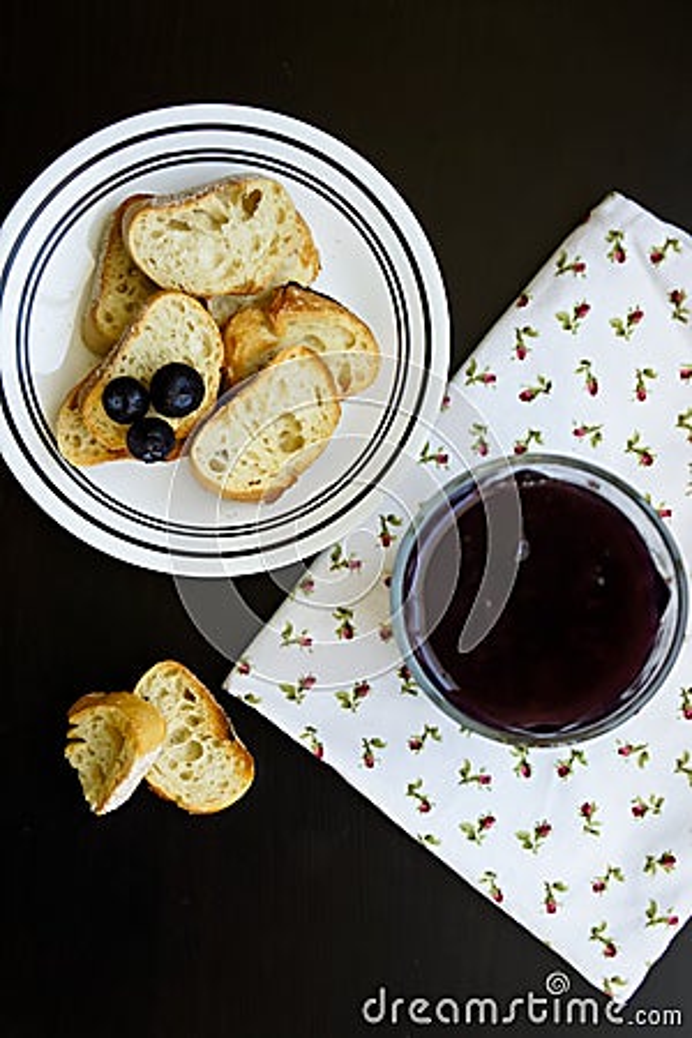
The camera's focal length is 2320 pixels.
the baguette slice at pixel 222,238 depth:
92.8 centimetres.
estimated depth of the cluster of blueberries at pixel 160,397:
91.3 centimetres.
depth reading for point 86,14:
95.6 centimetres.
